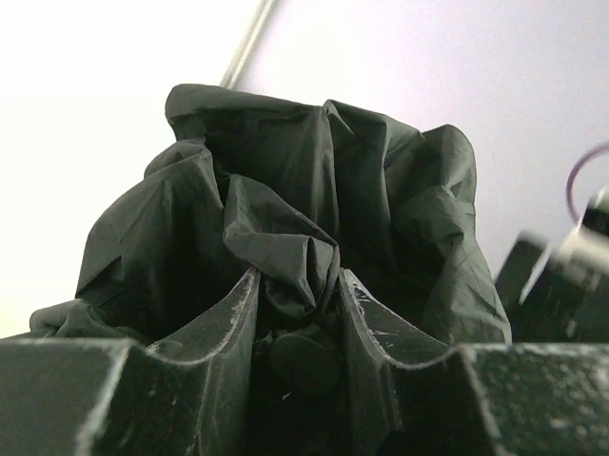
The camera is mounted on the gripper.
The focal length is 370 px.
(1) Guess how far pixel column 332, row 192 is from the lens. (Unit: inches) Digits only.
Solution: 7.3
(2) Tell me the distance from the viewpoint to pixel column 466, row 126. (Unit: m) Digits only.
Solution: 0.723
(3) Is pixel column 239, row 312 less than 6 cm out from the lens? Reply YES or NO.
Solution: NO.
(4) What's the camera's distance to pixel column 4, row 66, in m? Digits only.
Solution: 0.538
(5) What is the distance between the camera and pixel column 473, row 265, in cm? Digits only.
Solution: 17.1
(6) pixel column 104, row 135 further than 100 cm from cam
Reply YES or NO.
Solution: NO.
